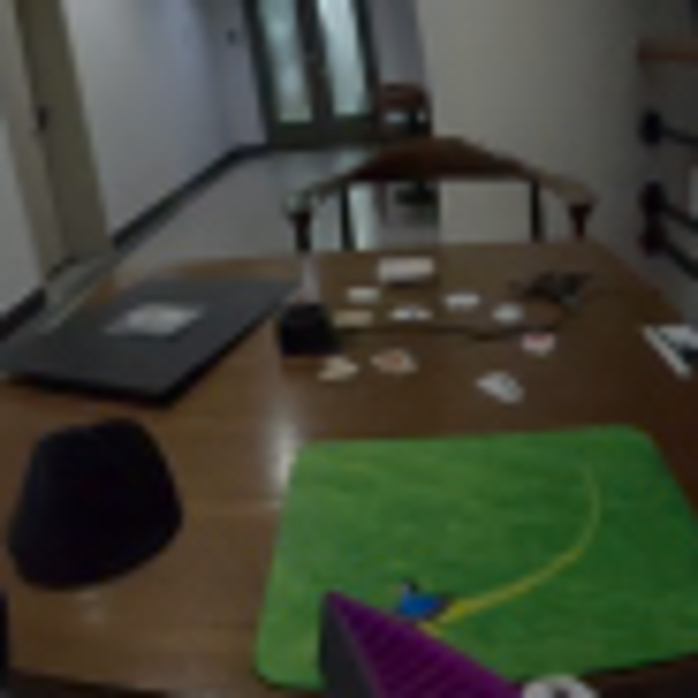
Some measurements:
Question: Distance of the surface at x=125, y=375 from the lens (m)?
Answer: 0.56

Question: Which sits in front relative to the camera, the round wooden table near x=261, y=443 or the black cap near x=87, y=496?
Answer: black cap

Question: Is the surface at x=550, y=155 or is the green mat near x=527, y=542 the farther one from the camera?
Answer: surface at x=550, y=155

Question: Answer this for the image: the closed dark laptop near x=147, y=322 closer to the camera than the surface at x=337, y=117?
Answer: Yes

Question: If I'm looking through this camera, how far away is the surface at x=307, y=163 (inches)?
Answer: 252

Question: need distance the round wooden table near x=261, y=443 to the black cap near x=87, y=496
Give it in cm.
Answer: 15

